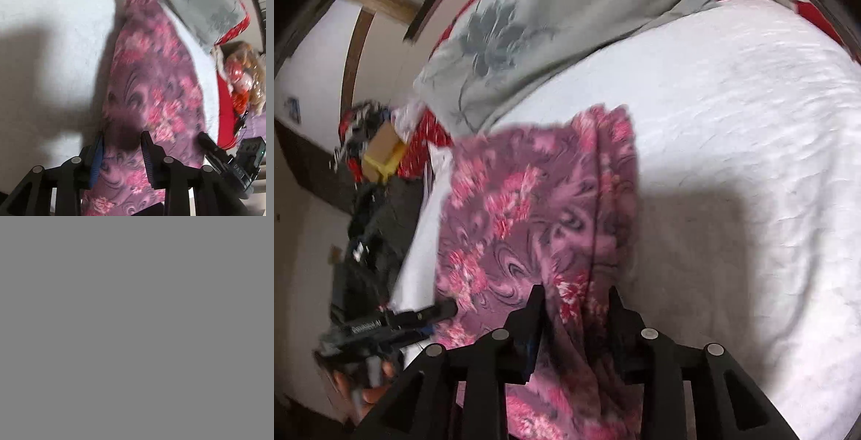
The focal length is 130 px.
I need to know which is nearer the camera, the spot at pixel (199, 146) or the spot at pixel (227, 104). the spot at pixel (199, 146)
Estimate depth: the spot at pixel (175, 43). approximately 18.6 centimeters
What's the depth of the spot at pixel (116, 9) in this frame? approximately 16.9 centimeters
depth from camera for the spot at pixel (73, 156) approximately 11.6 centimeters
